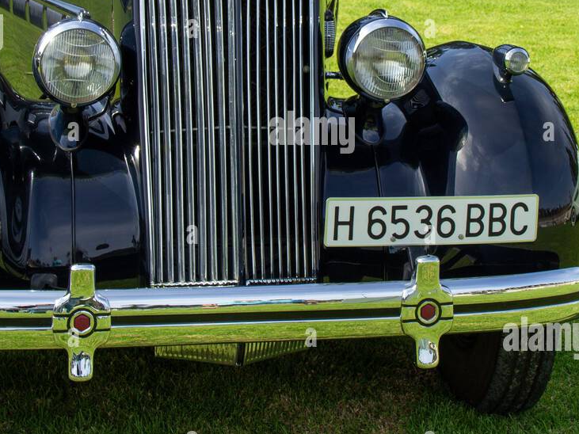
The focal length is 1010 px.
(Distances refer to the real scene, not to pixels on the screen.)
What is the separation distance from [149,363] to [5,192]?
0.97 m

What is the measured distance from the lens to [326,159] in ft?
9.55

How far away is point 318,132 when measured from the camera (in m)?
2.85

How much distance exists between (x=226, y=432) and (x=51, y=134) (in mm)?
1017

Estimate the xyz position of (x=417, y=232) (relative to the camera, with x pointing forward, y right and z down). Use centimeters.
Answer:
(271, 34, 4)

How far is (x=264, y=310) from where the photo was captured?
2518 mm

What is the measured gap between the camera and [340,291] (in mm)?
2541

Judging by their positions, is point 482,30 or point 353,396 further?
point 482,30

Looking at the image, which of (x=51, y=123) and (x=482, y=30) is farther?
(x=482, y=30)

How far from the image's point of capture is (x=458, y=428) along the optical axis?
3.07 m

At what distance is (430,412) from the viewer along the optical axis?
316 cm

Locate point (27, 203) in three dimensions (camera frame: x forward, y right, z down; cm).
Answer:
(267, -69, -4)

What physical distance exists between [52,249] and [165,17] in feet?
2.25

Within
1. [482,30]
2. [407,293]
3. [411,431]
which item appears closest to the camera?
[407,293]

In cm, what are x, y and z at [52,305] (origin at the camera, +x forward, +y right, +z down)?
(244, -57, 21)

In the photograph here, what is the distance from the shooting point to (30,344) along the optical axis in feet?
8.13

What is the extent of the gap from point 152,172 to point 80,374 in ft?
1.93

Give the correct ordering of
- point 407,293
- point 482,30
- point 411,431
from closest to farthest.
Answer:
1. point 407,293
2. point 411,431
3. point 482,30

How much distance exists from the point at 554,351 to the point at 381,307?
2.25 feet

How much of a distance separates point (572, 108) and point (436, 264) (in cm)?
422

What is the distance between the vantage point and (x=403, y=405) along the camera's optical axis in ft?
10.5

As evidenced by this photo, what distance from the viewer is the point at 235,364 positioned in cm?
285

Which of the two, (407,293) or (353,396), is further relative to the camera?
(353,396)
